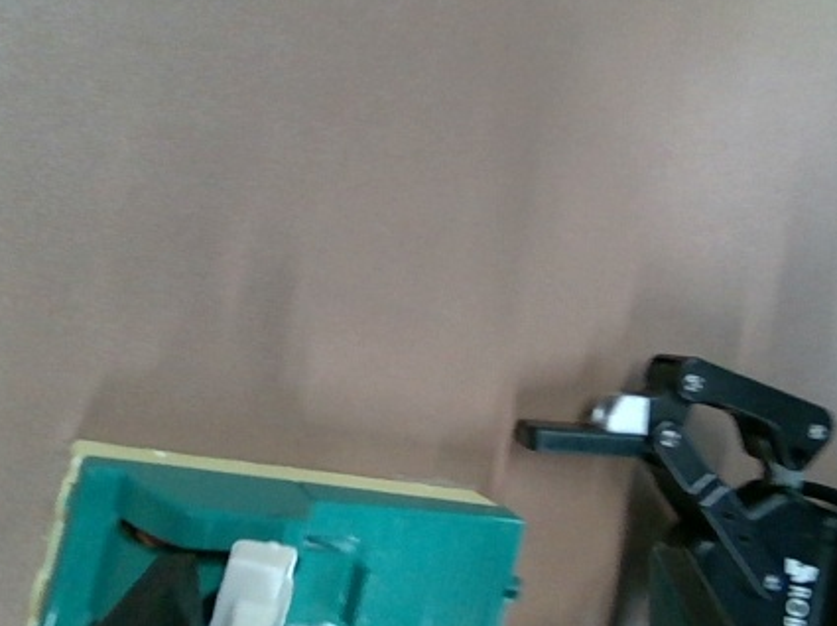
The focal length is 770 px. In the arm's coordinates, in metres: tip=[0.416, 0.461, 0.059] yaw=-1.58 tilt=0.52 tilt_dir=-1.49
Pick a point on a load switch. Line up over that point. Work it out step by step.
Load switch: at (355, 579)
Where the gripper would land: (374, 520)
Offset right in the image ≈ -0.006 m
Offset up in the image ≈ -0.013 m
Image right, in the arm's axes = (cos(yaw), sin(yaw)) = (cos(-1.58), sin(-1.58)) = (-0.009, -1.000)
Image up, in the arm's axes = (-sin(yaw), cos(yaw)) = (1.000, -0.009)
Move = offset right · image right + offset up · image up = -0.006 · (-0.009, -1.000) + (-0.013) · (1.000, -0.009) = (-0.013, 0.006) m
Goal = tip + move = (0.416, 0.461) + (-0.013, 0.006) = (0.403, 0.467) m
Length of the move = √((-0.013)² + 0.006²) = 0.014 m
Lined up before moving (within 0.02 m)? 0.014 < 0.02, so yes
